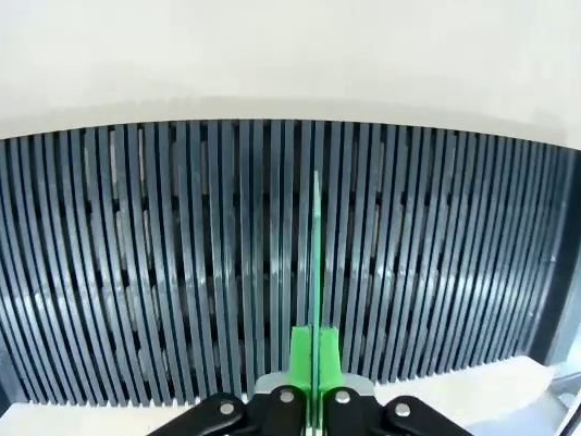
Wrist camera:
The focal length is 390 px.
Which has the larger distance to the camera, the spot at 256,428 or the spot at 553,216?
the spot at 553,216
How much distance separates the camera from the spot at 386,186? In millimetres, please. Roughly is fine.
215 mm
please estimate depth for the spot at 266,410
In millimetres, please. Roughly is fine.
98 mm
What depth does the camera see the spot at 539,178 at? In millimetres, please. Roughly is fine.
234 mm
What's the camera's distance to the spot at 242,375? In millimetres, please. Roughly is fine.
236 mm
